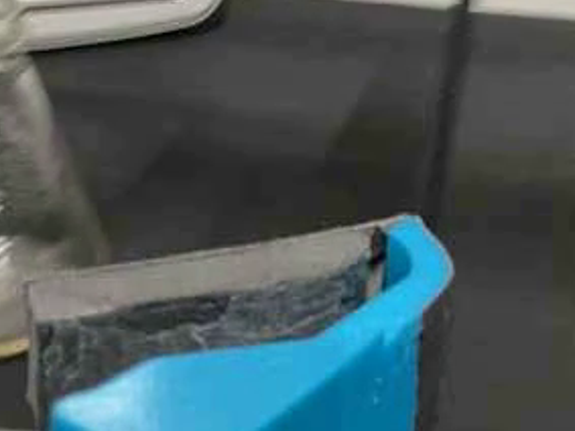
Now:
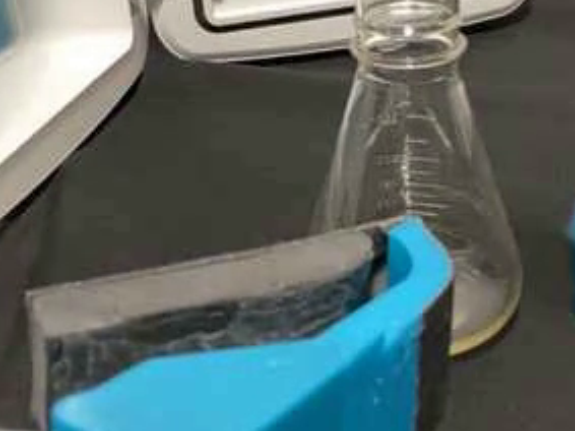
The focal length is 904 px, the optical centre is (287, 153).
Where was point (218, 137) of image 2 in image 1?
out of view
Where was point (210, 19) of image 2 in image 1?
out of view
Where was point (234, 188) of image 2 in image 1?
out of view
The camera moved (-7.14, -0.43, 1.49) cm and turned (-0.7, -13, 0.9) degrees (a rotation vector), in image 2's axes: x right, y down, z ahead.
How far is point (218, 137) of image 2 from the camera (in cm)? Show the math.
In image 1: out of view, so can't triangulate
Estimated depth ≈ 48.9 cm
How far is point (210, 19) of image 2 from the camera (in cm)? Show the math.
In image 1: out of view, so can't triangulate
Estimated depth ≈ 57.5 cm
